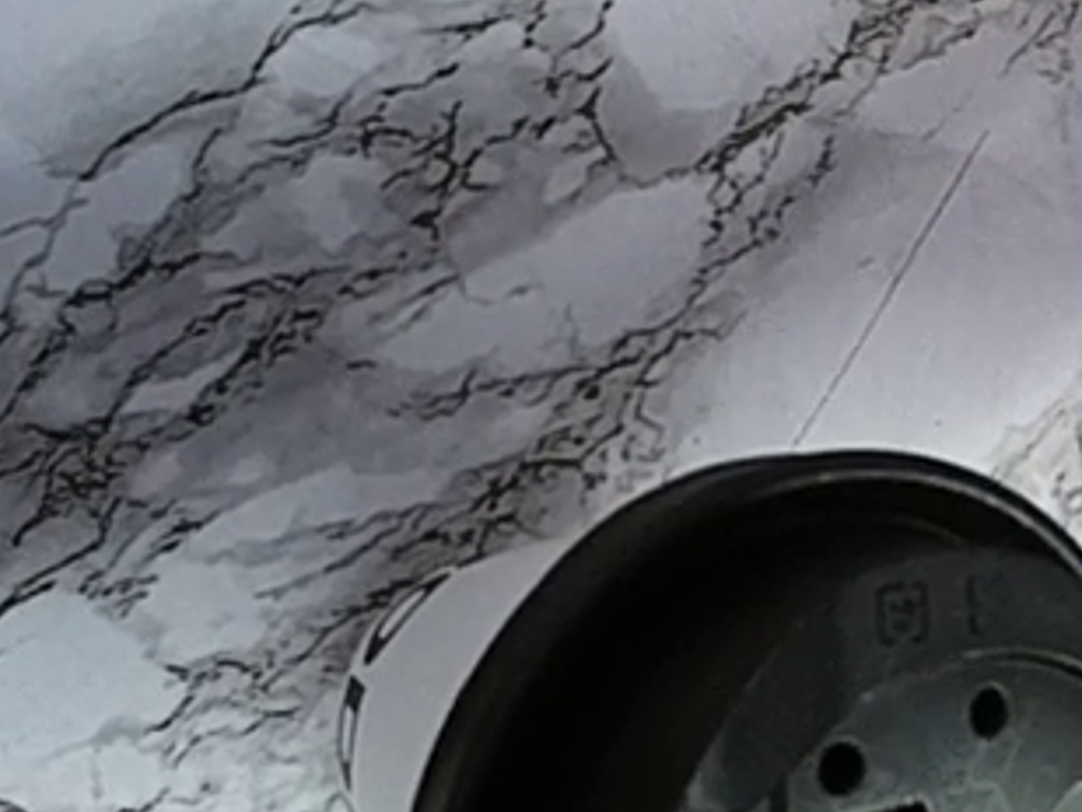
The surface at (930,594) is 121 mm above the table.
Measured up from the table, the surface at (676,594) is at 111 mm.
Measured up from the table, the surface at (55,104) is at 0 mm.
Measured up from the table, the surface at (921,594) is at 121 mm.
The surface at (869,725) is 122 mm above the table.
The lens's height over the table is 204 mm.
